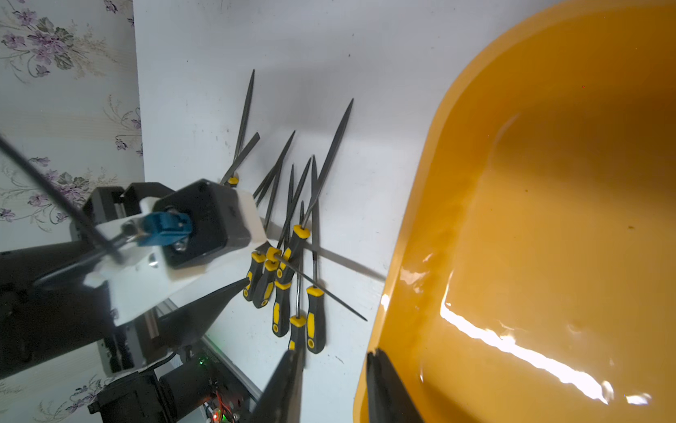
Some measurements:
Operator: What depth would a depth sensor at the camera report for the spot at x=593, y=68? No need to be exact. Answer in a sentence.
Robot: Measured from the camera, the spot at x=593, y=68 is 12 centimeters away.
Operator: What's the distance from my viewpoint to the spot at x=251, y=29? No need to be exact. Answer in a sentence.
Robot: The camera is separated from the spot at x=251, y=29 by 28 centimeters.
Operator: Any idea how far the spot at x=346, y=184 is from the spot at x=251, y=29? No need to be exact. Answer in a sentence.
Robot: In the real scene, the spot at x=346, y=184 and the spot at x=251, y=29 are separated by 19 centimeters, point to point.
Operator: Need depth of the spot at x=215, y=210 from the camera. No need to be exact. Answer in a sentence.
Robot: In this image, the depth of the spot at x=215, y=210 is roughly 12 centimeters.
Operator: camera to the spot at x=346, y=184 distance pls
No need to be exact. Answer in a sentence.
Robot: Measured from the camera, the spot at x=346, y=184 is 23 centimeters away.
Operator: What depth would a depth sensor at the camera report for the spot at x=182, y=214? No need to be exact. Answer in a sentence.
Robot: The camera depth at the spot at x=182, y=214 is 12 centimeters.
